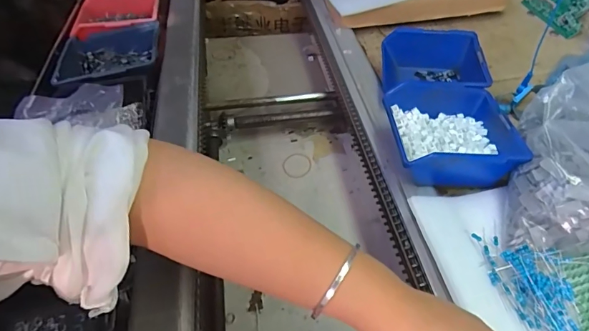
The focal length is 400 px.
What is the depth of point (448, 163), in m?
0.42
